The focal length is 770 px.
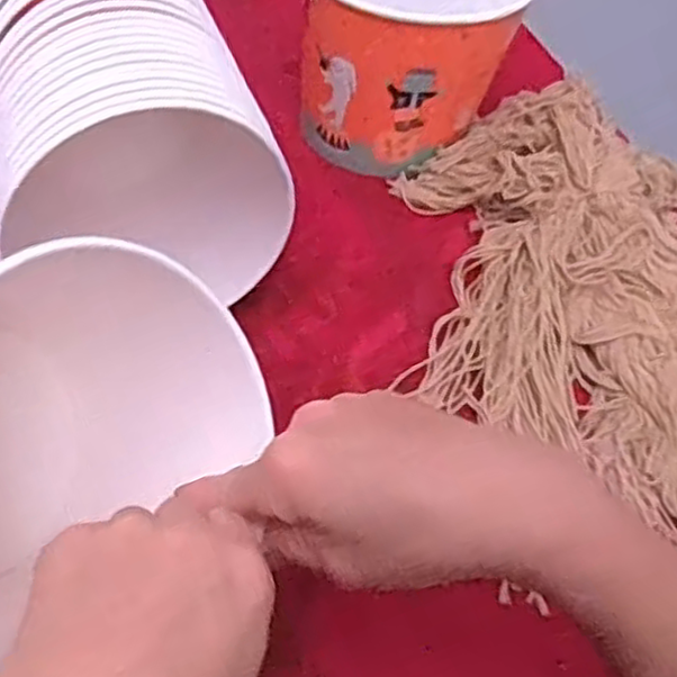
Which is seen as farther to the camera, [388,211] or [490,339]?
[388,211]

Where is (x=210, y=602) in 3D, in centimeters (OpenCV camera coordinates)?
(-4.1, 8.3, 23.5)

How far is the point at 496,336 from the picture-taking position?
50.9 centimetres

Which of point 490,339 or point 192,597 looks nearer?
point 192,597

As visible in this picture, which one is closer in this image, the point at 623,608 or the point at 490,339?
the point at 623,608

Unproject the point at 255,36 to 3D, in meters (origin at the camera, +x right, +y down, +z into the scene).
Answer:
(-0.080, -0.272, 0.710)

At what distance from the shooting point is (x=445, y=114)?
580mm

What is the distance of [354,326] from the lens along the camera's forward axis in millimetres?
515

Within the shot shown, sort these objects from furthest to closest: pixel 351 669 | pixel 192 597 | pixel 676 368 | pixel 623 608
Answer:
pixel 676 368
pixel 351 669
pixel 623 608
pixel 192 597

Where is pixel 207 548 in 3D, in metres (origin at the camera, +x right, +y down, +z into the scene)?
(-0.044, 0.069, 0.246)

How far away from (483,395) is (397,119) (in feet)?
0.70

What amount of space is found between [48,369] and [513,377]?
27.2 cm

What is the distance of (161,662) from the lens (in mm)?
219

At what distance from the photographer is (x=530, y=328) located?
1.682 feet

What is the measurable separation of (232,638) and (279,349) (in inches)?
10.59

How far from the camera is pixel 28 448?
36.6 cm

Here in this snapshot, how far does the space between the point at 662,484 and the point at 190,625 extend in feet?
1.03

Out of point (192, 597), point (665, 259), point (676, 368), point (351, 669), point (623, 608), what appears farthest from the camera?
point (665, 259)

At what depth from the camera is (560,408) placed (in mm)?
480

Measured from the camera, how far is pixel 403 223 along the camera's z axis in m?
0.58

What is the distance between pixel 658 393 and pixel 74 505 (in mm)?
338

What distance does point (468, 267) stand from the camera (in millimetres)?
539

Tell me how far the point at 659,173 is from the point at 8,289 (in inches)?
18.50
